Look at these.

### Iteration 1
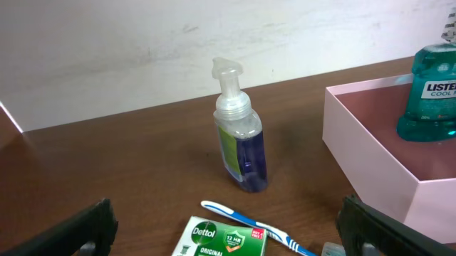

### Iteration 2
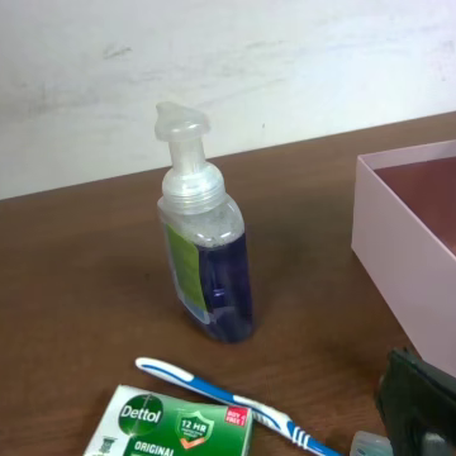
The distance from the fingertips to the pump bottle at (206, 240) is 172 mm.
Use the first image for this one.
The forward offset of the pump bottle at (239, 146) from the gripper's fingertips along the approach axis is 165 mm.
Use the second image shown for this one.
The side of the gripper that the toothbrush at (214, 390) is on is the right.
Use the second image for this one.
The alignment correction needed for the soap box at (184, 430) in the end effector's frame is 0 mm right and 130 mm down.
